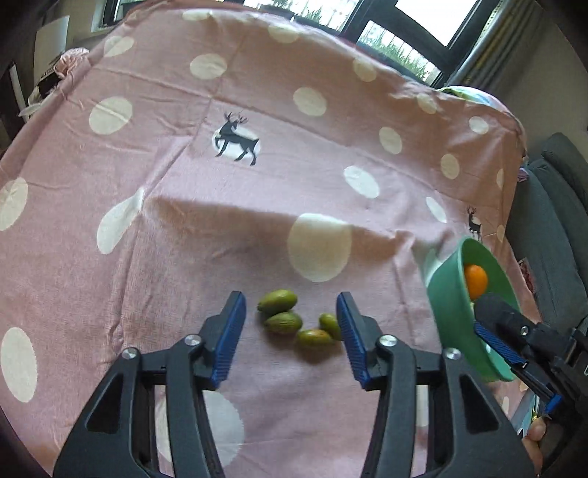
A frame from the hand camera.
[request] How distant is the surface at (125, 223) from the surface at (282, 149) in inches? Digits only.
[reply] 9.0
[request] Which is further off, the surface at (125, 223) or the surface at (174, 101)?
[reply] surface at (174, 101)
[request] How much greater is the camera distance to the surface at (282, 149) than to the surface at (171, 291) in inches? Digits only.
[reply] 6.1
